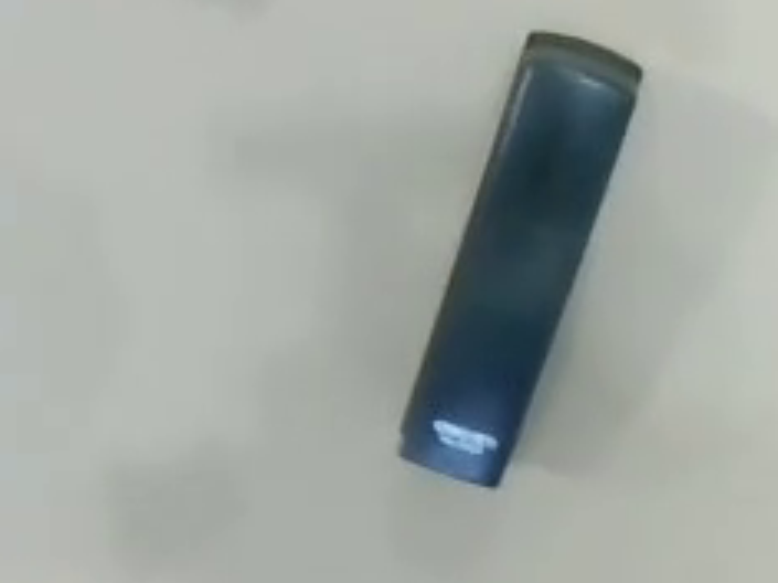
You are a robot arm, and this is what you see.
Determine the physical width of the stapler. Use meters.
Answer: approx. 0.029 m
